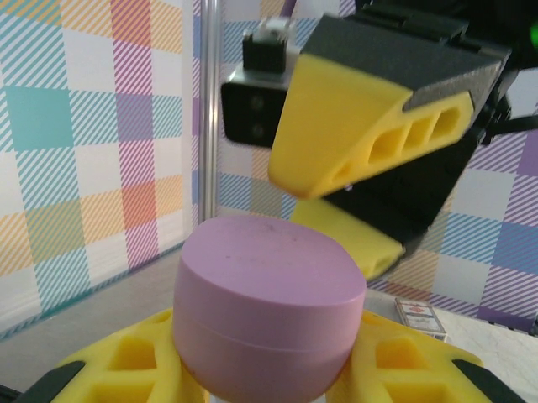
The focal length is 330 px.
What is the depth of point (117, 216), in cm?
63.6
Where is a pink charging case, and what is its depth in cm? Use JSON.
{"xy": [270, 295], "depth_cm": 5.4}
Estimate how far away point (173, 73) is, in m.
0.703
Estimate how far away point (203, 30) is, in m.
0.750
